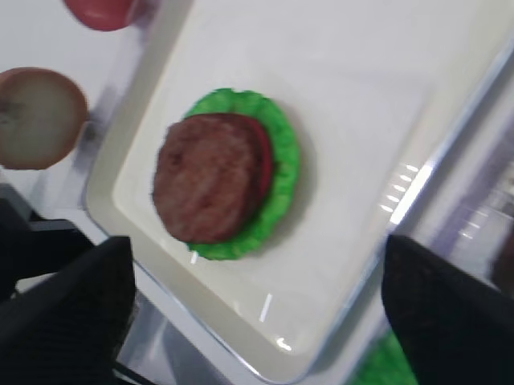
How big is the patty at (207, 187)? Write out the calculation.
Real size: about 8.7 cm
Edges: (206, 243), (209, 114)
Size in pixels = sqrt((209 - 206)^2 + (243 - 114)^2) = 129 px
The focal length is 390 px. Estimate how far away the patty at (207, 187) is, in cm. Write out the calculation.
Distance from the camera = focal length * real size / size in pixels = 390 * 8.7 / 129 = 26.3 cm
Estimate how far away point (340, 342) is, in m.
0.248
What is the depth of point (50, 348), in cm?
7.6
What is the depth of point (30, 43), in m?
0.457
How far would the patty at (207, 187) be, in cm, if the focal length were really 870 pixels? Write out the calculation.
Distance from the camera = focal length * real size / size in pixels = 870 * 8.7 / 129 = 58.7 cm
